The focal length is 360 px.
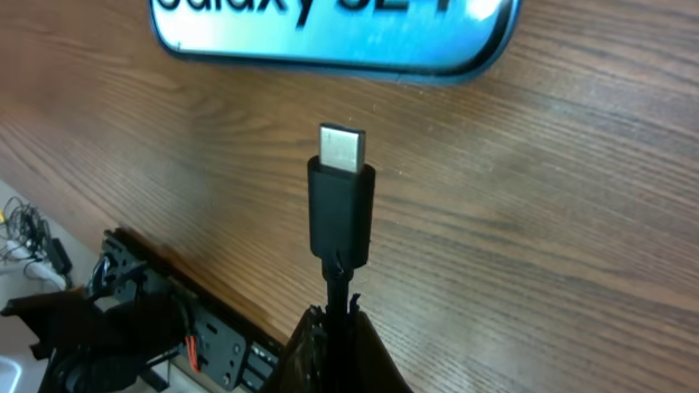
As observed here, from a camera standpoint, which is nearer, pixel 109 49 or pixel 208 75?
pixel 208 75

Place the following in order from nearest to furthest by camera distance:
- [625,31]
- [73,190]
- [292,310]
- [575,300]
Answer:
1. [625,31]
2. [575,300]
3. [292,310]
4. [73,190]

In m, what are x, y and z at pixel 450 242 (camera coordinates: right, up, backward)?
(0.079, -0.036, -0.285)

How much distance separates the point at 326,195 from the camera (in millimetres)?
86

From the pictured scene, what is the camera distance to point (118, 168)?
45.6 centimetres

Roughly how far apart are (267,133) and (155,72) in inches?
6.90

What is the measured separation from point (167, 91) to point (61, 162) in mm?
249

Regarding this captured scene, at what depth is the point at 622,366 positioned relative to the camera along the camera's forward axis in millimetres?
245

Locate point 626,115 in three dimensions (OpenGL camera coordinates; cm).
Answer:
(17.6, 5.1, -23.0)

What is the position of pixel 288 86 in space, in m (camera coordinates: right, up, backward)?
(-0.056, 0.101, -0.334)

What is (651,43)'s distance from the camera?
0.729ft

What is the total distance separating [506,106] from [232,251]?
0.964 feet

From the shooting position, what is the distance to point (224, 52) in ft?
0.23

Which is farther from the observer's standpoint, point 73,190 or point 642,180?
point 73,190

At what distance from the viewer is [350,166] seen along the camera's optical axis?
0.272 feet

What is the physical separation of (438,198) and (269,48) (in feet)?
0.78

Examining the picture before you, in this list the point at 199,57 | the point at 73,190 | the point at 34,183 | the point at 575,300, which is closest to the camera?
the point at 199,57

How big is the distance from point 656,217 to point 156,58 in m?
0.48

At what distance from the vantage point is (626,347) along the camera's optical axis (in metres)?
0.24

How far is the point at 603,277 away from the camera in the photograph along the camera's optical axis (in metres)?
0.24

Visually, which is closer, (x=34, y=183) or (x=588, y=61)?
(x=588, y=61)

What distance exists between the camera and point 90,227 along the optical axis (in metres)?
0.50

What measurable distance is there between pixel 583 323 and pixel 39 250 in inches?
116.03
